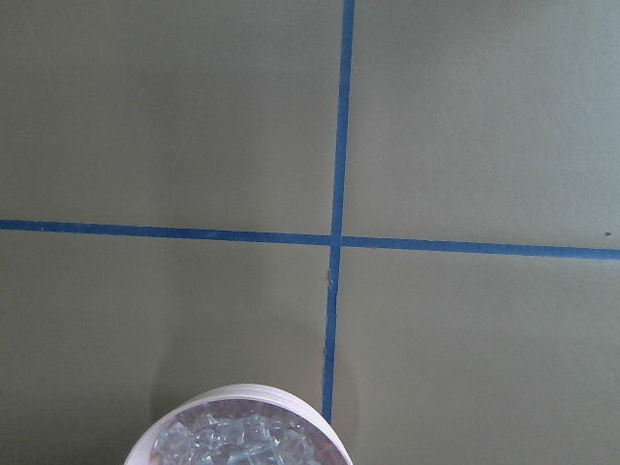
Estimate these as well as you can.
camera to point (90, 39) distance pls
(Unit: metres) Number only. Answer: 0.428
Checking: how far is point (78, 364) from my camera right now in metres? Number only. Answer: 0.449
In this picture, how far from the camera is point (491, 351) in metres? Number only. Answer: 0.440
